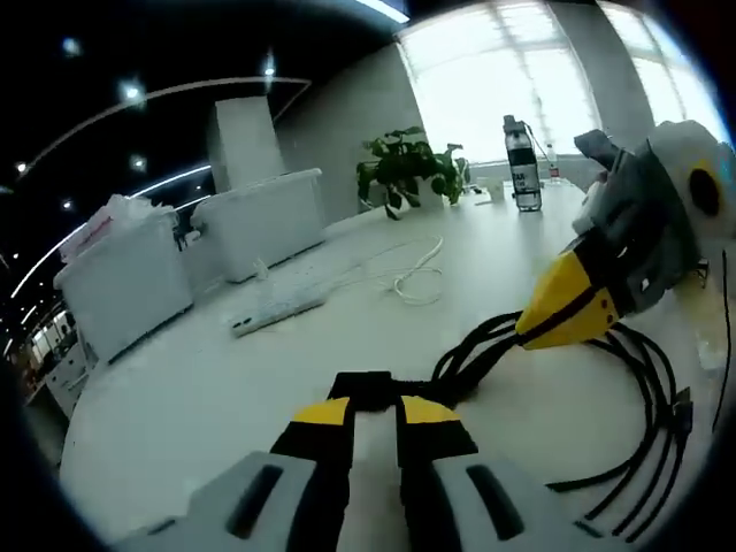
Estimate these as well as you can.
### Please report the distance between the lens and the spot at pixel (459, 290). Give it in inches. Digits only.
10.2

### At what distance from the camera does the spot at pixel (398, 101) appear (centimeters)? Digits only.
211.1

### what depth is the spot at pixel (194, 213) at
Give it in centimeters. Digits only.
49.8

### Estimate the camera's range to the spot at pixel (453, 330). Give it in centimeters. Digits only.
19.7

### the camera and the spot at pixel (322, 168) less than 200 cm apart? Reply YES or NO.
NO

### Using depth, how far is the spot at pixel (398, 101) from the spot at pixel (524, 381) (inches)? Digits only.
111.1

